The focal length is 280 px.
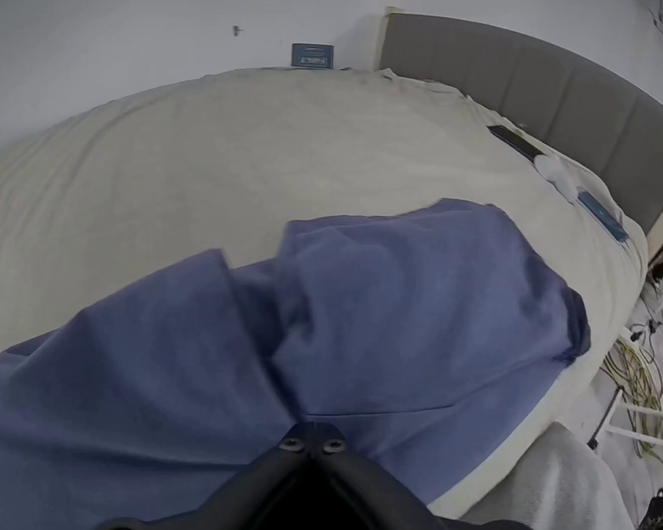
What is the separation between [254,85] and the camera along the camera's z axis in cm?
59.4

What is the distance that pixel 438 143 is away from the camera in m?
0.405

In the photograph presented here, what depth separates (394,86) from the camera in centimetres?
71.2

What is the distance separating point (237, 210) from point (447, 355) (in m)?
0.186

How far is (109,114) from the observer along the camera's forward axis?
1.516ft

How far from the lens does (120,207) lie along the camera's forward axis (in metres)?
0.209

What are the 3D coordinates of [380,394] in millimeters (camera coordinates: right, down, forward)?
(24, 60, 122)

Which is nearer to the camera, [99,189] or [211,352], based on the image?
[211,352]

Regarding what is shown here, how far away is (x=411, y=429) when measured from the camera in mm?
118

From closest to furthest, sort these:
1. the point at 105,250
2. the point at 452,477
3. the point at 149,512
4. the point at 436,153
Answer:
1. the point at 149,512
2. the point at 452,477
3. the point at 105,250
4. the point at 436,153

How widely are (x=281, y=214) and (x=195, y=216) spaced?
0.071 meters

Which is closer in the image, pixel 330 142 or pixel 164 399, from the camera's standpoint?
pixel 164 399

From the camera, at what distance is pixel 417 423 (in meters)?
0.120

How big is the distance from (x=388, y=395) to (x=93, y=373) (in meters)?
0.138

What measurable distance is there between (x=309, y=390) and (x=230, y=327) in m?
0.045

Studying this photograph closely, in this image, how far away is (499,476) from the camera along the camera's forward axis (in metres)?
0.113

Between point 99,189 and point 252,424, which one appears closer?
point 252,424

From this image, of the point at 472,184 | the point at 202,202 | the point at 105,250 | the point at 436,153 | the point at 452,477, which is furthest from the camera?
the point at 436,153

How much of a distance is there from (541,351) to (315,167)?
26.1 centimetres

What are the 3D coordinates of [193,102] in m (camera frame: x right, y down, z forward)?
(-0.267, -0.336, 0.465)

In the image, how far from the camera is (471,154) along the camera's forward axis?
0.405m

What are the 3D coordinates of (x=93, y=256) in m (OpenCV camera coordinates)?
(-0.183, -0.013, 0.167)

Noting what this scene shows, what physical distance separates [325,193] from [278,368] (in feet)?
0.585
